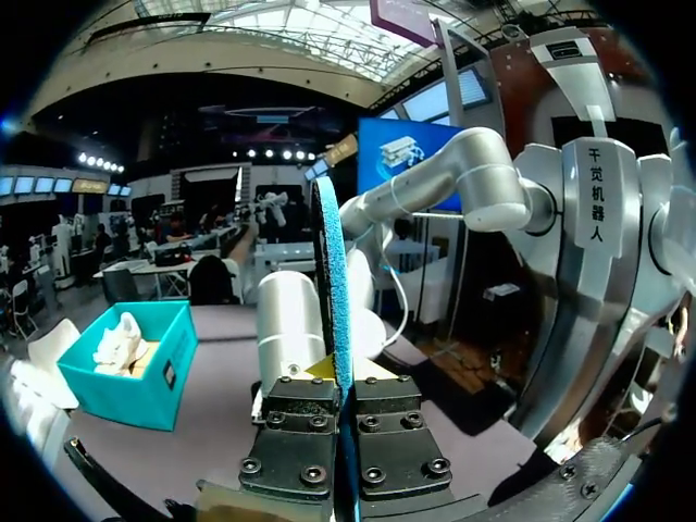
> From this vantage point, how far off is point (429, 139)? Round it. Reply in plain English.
The distance between the lens and point (429, 139) is 1.4m.
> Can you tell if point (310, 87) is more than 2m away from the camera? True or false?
True.
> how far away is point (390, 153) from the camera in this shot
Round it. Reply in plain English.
From the viewpoint of this photo, point (390, 153) is 1.4m away.
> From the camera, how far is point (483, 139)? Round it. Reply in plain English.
From the lens, point (483, 139) is about 0.3m away.
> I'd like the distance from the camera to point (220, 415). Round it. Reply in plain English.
The distance from the camera to point (220, 415) is 0.3m.
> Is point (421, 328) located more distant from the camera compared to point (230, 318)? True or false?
True.
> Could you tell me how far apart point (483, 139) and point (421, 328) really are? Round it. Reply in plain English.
The estimated distance from point (421, 328) to point (483, 139) is 2.0m.
